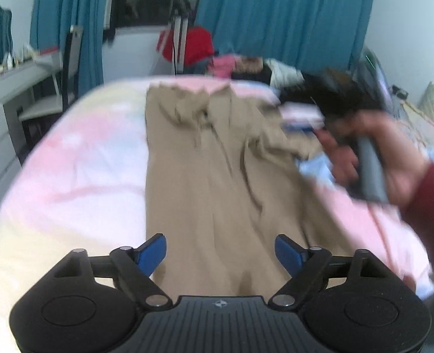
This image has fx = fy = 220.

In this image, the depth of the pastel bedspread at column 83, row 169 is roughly 32.7 cm.
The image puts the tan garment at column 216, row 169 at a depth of 36.5 cm.
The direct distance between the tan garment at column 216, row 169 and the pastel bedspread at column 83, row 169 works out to 23.5 cm.
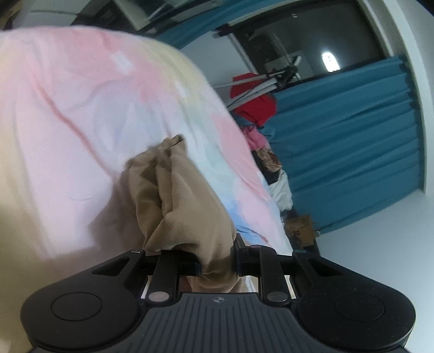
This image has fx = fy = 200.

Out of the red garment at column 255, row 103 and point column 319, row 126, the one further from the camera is point column 319, row 126.
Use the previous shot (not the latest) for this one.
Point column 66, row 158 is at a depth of 34.3 cm.
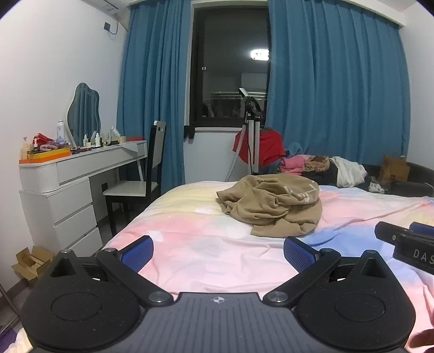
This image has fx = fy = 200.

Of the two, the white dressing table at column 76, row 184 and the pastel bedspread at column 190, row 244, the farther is the white dressing table.
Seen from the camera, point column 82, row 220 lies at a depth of 105.2 cm.
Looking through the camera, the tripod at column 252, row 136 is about 131.2 cm away.
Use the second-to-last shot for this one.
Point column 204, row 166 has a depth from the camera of 42.4 cm.
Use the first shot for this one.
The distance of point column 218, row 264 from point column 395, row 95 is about 206.1 cm.
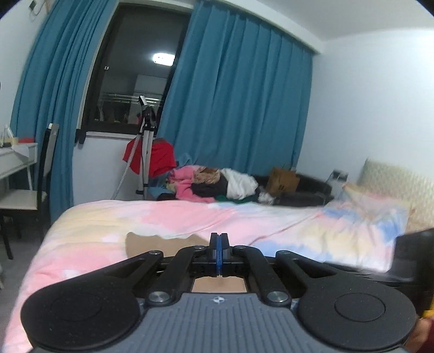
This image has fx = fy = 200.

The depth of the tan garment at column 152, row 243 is 47.5 cm.
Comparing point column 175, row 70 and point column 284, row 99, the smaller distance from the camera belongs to point column 175, row 70.
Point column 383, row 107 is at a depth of 132.5 cm.
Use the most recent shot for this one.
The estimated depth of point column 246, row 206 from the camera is 91.8 cm.
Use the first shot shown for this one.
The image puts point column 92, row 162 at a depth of 34.4 cm.
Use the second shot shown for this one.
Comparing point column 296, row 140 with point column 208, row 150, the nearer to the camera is point column 208, row 150.
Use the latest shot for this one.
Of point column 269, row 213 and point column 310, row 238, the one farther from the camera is point column 269, row 213.
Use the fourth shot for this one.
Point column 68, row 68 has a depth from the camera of 111.0 cm.
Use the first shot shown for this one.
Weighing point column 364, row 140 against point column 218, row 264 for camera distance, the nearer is point column 364, row 140.
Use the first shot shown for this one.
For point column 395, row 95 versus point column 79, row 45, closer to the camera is point column 79, row 45.
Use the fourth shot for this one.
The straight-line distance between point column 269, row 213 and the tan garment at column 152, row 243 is 57.5 cm.
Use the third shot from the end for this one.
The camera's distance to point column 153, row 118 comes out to 29.6 cm.
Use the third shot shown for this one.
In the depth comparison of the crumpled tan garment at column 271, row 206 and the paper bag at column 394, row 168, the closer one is the crumpled tan garment.
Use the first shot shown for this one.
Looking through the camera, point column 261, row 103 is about 61.7 cm away.
